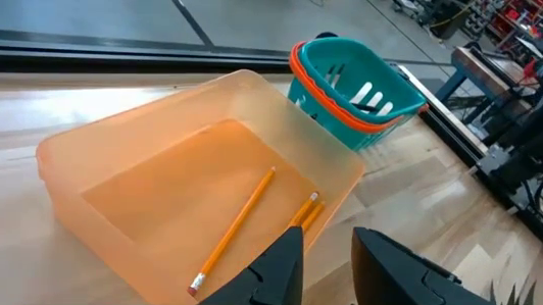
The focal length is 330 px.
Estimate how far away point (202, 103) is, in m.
0.355
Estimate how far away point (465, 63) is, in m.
1.586
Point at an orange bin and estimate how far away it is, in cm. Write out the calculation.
Location: (151, 173)
Edges: (77, 236), (342, 144)
Size in the image = √((342 - 77)² + (236 - 144)²) = 281 px
Physical size ≈ 27.2 cm
Depth = focal length × physical size / size in the image = 330 × 27.2 / 281 = 31.9 cm
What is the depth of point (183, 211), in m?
0.309
